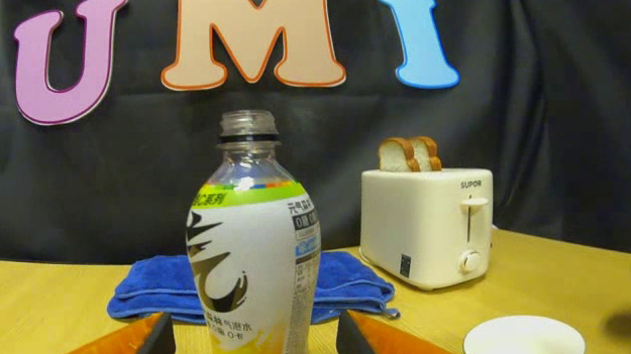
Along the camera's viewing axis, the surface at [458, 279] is 15.3 in out.
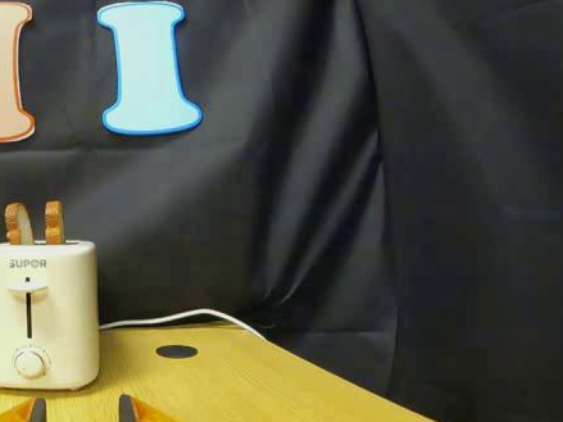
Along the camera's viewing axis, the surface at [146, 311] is 26.4 in out.
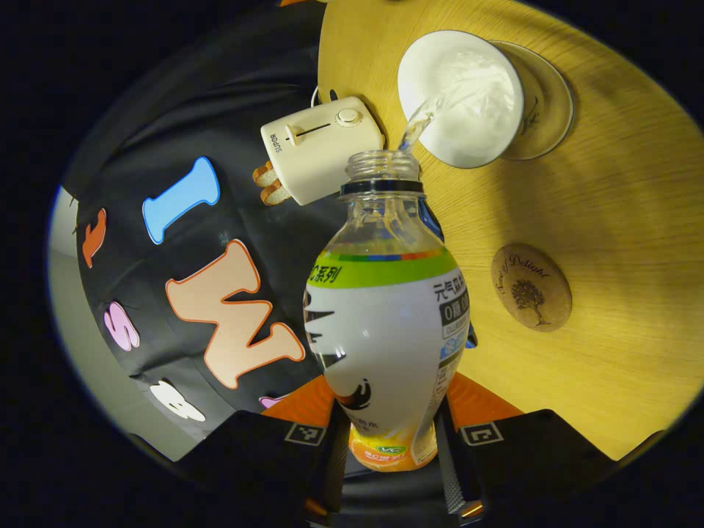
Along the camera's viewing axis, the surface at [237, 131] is 20.2 in out.
